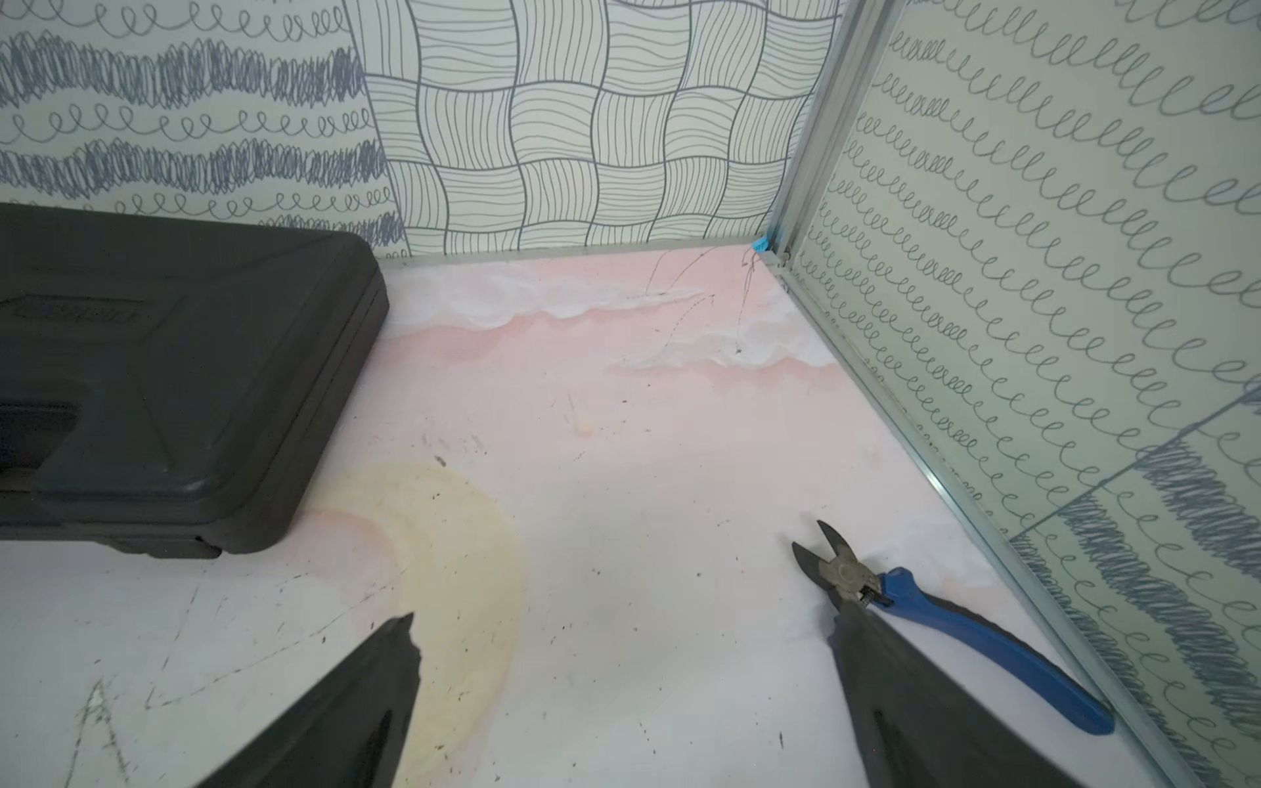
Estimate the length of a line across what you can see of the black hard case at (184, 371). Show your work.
True size ≈ 19.1 cm
Edges: (168, 558), (197, 221)
Size in pixels = sqrt((197 - 168)^2 + (558 - 221)^2) = 338 px
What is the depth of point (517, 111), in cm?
35.0
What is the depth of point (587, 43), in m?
0.33
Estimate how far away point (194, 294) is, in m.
0.24
